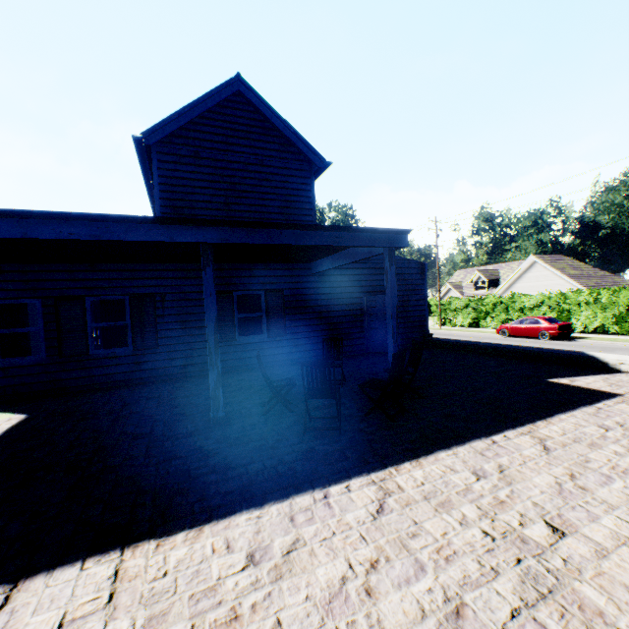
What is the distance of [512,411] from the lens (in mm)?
5297

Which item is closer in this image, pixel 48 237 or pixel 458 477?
pixel 458 477

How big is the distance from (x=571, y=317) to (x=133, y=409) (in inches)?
1192

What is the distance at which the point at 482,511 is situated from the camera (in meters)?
2.88

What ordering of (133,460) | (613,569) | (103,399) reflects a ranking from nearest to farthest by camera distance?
(613,569) < (133,460) < (103,399)

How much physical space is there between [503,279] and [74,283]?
46.5 meters

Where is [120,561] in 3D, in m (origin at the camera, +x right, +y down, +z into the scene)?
(-1.57, 1.99, 2.54)

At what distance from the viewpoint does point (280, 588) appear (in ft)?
7.28

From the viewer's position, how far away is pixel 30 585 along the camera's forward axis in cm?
236

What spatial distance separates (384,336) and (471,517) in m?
9.54

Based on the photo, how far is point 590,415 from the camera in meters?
4.94

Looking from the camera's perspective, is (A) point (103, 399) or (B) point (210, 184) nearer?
(A) point (103, 399)

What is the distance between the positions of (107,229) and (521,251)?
91469 mm

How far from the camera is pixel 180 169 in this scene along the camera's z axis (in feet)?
31.7

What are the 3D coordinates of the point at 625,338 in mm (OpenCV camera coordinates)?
(20399, 1579, 20625)

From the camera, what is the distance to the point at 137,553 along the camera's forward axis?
2611 mm

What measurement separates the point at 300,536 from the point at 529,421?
4.06 m

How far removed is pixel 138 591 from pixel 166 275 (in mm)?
8535

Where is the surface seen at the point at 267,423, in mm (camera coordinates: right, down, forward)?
(-803, 1868, 5410)

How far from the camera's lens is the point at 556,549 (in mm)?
2408

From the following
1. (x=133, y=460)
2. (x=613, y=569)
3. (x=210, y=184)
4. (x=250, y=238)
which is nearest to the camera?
(x=613, y=569)

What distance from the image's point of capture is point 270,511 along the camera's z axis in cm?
306

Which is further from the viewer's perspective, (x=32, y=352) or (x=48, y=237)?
(x=32, y=352)
